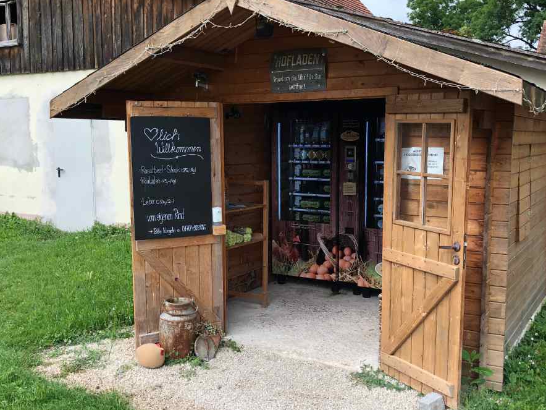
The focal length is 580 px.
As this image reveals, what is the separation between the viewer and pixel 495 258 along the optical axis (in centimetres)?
443

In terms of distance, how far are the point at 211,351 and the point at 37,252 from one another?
204 inches

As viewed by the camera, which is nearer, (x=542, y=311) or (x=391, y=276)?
(x=391, y=276)

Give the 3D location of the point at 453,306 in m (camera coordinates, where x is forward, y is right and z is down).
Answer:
(4.12, 1.29, 0.72)

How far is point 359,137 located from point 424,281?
2.78 meters

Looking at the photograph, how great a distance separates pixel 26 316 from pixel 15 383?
169 cm

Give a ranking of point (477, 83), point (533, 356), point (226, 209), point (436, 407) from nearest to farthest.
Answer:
point (477, 83) → point (436, 407) → point (533, 356) → point (226, 209)

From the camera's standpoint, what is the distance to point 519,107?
4434 millimetres

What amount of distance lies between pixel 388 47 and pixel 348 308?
3461 mm

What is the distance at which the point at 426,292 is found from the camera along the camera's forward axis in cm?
434

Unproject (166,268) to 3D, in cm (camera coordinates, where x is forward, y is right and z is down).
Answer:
(534, -96, 58)

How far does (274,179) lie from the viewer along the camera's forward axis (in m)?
7.27

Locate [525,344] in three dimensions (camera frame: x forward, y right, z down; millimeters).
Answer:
(5403, 2382, 1309)

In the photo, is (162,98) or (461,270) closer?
(461,270)

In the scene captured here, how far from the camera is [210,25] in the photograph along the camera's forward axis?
473cm

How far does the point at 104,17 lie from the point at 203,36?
6494 millimetres

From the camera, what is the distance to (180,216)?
533 cm

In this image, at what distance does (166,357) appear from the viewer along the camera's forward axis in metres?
5.20

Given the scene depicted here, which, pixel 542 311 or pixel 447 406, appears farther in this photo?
pixel 542 311

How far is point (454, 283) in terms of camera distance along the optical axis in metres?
4.08

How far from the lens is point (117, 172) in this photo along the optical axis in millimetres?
10514

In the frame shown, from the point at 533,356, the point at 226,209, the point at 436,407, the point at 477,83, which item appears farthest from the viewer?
the point at 226,209

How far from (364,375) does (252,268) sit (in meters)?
2.65
